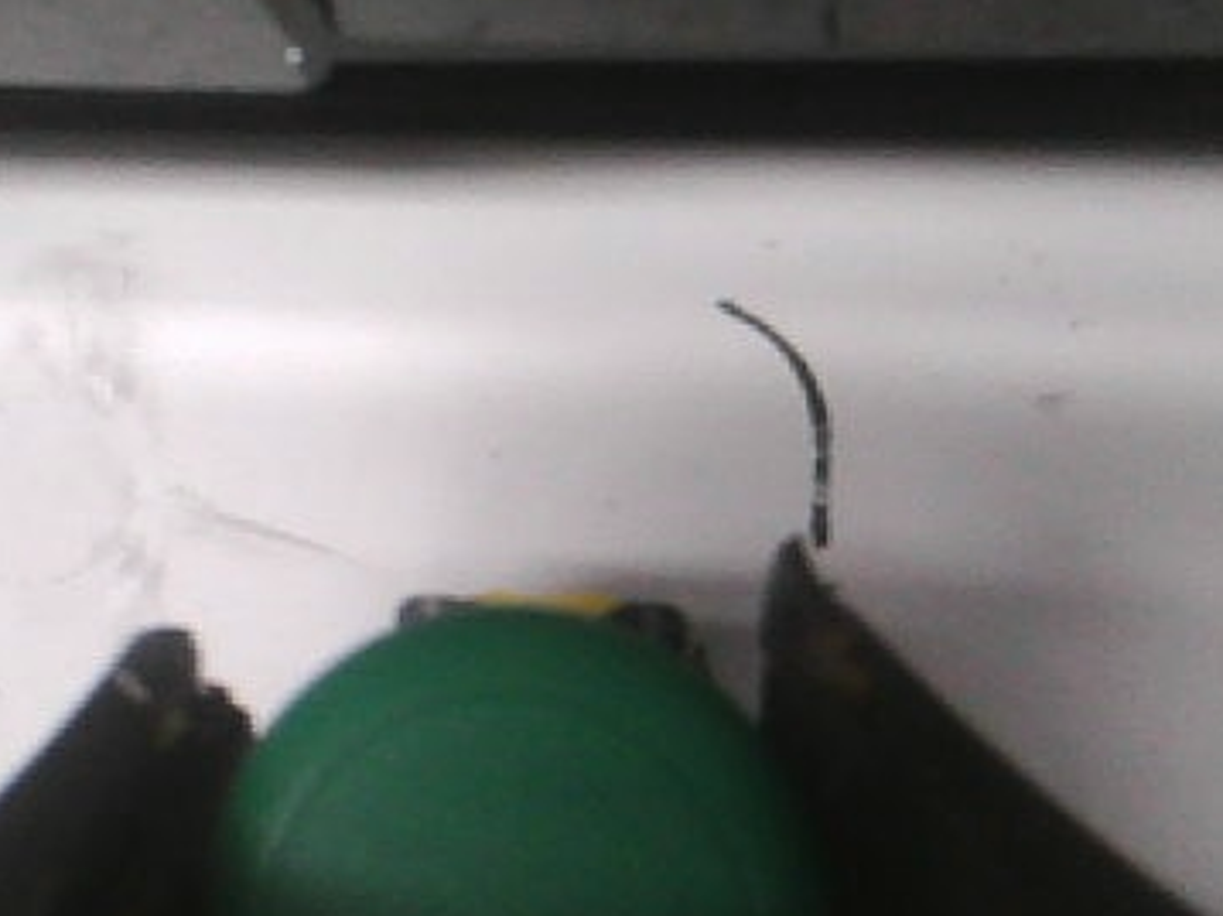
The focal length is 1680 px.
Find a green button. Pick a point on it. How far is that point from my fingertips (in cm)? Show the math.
Where the fingertips would meet: at (507, 743), depth ≈ 11.7 cm
Green button: at (517, 900), depth ≈ 9.4 cm
Ahead = object depth − fingertip depth = 9.4 − 11.7 = -2.3 cm
Right of the fingertips ≈ 0.0 cm
Down from the fingertips ≈ 0.3 cm
Straight-line distance = √(ahead² + right² + down²) = √((-2.3)² + 0.0² + 0.3²) = 2.3 cm
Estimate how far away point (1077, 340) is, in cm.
17.7
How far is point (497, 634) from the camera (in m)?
0.103
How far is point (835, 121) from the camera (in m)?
0.186
